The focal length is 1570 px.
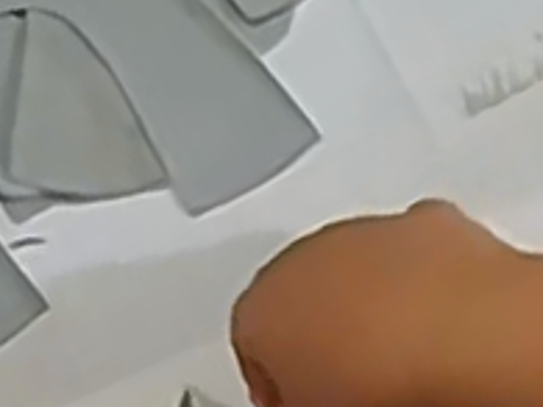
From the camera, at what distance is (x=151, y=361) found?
50.0 cm

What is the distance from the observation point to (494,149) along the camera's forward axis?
0.53 metres

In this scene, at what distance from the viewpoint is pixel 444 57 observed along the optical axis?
54.4 cm

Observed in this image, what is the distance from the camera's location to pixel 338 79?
0.54m

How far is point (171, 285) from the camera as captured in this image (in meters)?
0.51

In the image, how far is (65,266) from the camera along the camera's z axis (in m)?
0.51

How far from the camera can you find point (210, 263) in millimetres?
515

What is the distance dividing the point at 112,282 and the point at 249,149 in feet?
0.21

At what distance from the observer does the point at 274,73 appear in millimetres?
539

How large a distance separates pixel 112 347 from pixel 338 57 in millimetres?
128

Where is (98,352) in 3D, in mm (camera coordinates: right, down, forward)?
(-55, 48, 502)

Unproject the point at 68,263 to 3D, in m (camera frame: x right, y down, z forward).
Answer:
(-0.067, 0.020, 0.515)

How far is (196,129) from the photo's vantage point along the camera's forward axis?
0.53 metres

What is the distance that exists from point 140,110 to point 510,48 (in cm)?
13.0

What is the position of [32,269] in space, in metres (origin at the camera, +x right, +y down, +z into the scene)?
(-0.078, 0.021, 0.514)
